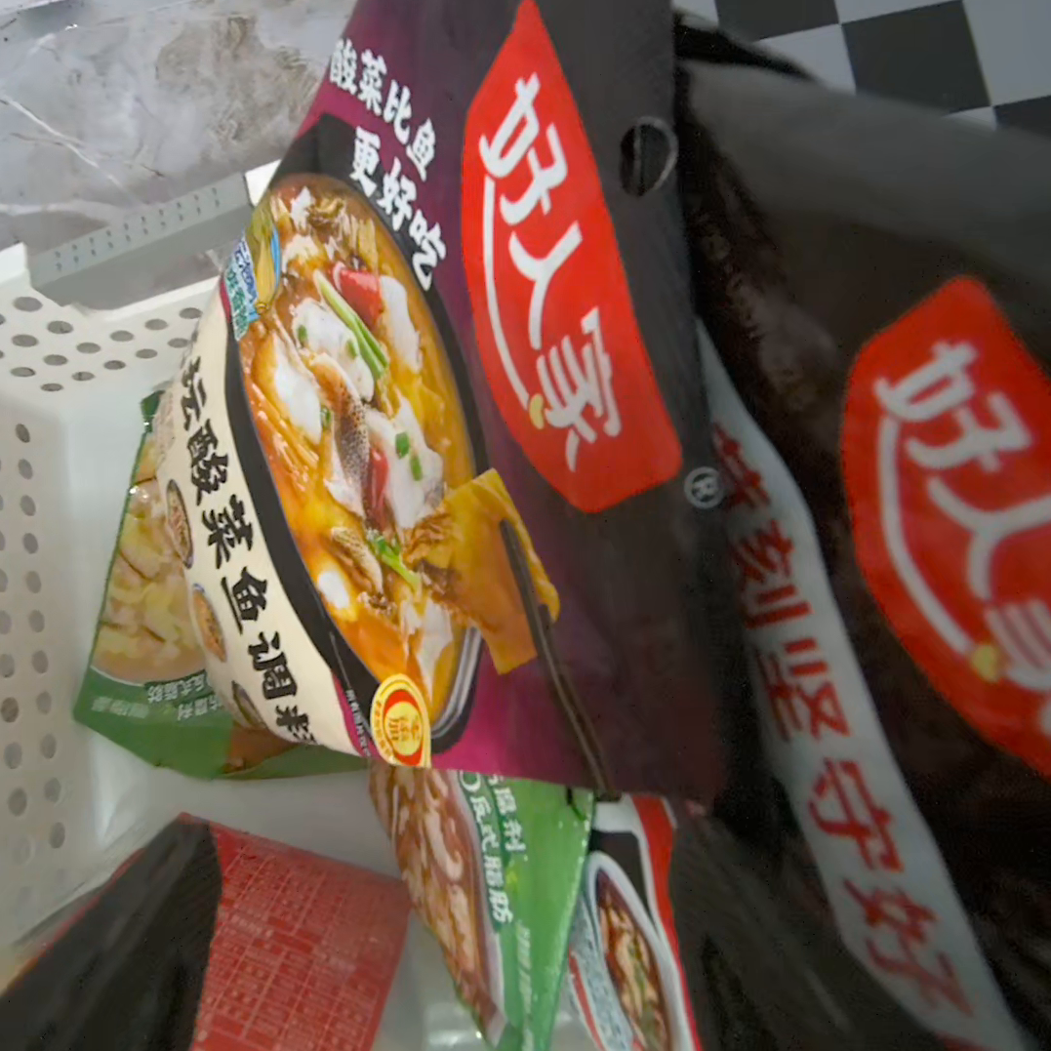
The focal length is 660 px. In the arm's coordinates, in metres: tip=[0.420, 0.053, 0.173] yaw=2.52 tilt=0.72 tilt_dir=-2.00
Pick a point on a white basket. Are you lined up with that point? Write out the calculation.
White basket: pixel (7, 381)
Going straight down, the gripper lands at: (485, 791)
Offset right in the image ~ -0.198 m
Offset up in the image ~ 0.124 m
Image right, in the arm's axes = (cos(yaw), sin(yaw)) = (cos(2.52), sin(2.52)) = (-0.813, 0.582)
Image up, in the arm's axes = (-sin(yaw), cos(yaw)) = (-0.582, -0.813)
Move = offset right * image right + offset up * image up = -0.198 * (-0.813, 0.582) + 0.124 * (-0.582, -0.813) = (0.089, -0.216) m
Goal = tip + move = (0.420, 0.053) + (0.089, -0.216) = (0.509, -0.163) m
Distance to move = sqrt(0.089**2 + (-0.216)**2) = 0.234 m
Lined up (within 0.02 m)? 0.234 >= 0.02, so no
